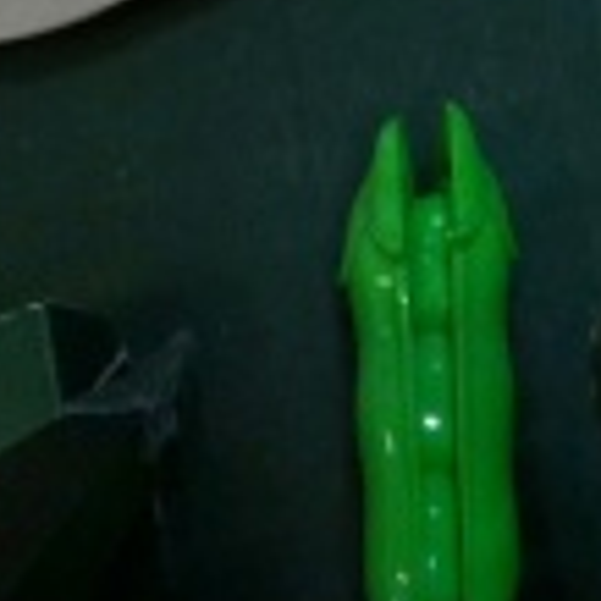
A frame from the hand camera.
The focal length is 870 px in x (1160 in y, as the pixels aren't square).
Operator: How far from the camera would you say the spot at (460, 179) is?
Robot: The range from the camera to the spot at (460, 179) is 177 millimetres.
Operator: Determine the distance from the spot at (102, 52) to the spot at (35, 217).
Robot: The spot at (102, 52) and the spot at (35, 217) are 35 millimetres apart.
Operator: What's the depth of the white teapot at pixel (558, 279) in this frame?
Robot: I don't see a white teapot.
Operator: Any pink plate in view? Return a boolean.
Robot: False
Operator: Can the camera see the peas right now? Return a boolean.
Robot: True
